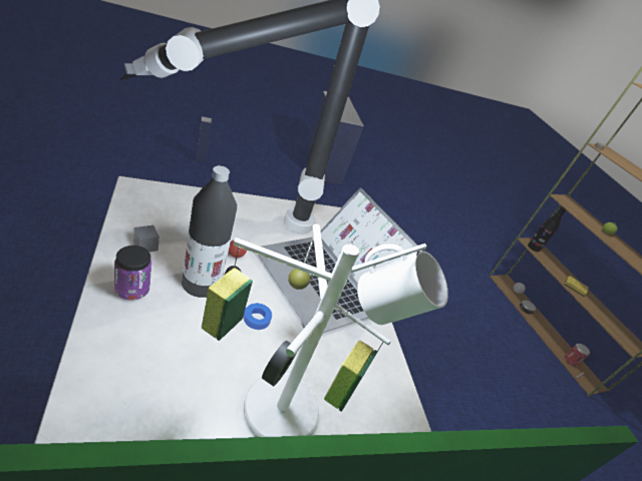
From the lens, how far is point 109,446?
355 millimetres

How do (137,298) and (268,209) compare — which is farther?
(268,209)

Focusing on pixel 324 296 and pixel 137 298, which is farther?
pixel 137 298

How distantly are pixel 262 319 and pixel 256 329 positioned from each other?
25 mm

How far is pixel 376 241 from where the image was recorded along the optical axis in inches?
45.46

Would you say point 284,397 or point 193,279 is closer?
point 284,397

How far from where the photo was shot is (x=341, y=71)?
1002 mm

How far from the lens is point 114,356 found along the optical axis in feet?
2.70

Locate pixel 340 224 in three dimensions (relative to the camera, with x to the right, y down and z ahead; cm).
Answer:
(5.5, -4.3, 123.0)

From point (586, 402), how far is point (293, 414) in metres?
1.98

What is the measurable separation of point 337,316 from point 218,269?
0.30m

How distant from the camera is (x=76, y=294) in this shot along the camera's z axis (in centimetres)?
180.8

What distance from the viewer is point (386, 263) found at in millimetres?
1122

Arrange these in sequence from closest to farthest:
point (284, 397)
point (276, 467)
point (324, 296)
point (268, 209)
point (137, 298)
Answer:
point (276, 467) < point (324, 296) < point (284, 397) < point (137, 298) < point (268, 209)

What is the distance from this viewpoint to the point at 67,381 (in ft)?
2.50

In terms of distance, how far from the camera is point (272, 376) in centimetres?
58.5

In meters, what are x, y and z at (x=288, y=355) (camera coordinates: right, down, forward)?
(-0.043, 0.152, 0.584)

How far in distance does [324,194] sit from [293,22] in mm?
2058

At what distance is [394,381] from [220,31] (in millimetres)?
823

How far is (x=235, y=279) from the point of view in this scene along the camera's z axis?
2.079ft

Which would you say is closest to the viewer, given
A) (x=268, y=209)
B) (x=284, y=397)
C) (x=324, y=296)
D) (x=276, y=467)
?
(x=276, y=467)

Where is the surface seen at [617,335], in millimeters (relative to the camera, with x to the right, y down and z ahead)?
(1432, 458, 2127)

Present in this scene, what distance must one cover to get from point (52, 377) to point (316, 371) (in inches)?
43.91
